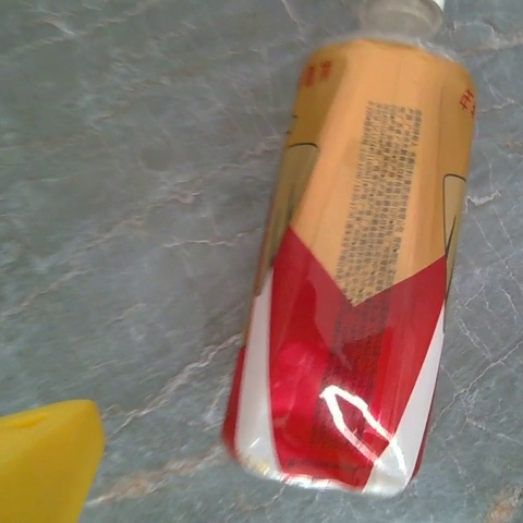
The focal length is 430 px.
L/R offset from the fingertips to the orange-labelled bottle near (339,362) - 0.007 m to the right
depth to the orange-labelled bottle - 0.126 m
